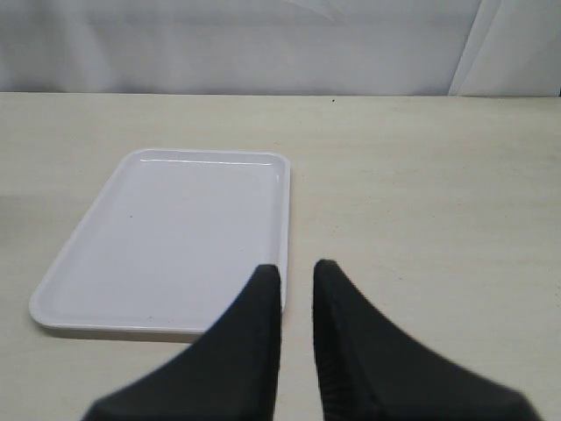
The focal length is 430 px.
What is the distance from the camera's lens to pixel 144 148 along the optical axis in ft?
1.752

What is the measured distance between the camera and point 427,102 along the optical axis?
69.3 centimetres

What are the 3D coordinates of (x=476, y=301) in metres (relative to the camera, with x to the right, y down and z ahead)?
(0.162, 0.089, 0.358)

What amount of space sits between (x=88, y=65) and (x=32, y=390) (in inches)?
21.80

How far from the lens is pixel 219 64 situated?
0.694m

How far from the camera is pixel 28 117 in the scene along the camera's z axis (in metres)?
0.625

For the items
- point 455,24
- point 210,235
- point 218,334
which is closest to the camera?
point 218,334

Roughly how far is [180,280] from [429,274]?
21.6 cm

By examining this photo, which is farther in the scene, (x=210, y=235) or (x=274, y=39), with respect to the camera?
(x=274, y=39)

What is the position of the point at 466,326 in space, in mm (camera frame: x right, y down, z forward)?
(145, 103, 337)

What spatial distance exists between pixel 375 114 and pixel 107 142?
1.255 ft

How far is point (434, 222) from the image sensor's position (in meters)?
0.439

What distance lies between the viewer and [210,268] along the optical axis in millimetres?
383

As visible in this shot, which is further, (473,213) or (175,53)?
(175,53)

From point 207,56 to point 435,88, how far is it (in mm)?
370

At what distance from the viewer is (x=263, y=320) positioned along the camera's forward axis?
85 millimetres

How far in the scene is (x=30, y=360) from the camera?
12.20 inches

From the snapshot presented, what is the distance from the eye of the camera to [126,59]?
2.286ft

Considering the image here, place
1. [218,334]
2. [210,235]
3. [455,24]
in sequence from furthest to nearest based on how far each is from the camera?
[455,24], [210,235], [218,334]

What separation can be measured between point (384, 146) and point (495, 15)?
267mm

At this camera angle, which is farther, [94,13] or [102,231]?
[94,13]

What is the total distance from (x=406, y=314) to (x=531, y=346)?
9.1 cm

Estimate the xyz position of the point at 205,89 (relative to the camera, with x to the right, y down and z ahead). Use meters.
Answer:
(-0.123, -0.172, 0.721)
